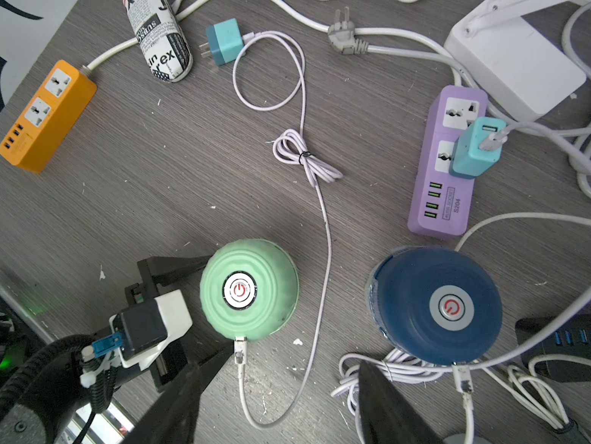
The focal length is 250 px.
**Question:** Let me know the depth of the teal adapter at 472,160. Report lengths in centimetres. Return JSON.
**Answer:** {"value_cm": 23.7}

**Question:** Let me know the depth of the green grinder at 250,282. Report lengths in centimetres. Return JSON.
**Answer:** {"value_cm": 20.8}

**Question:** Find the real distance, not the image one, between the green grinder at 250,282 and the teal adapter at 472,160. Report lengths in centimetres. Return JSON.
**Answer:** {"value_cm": 22.9}

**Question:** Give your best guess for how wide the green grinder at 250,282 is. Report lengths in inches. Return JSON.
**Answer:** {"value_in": 3.3}

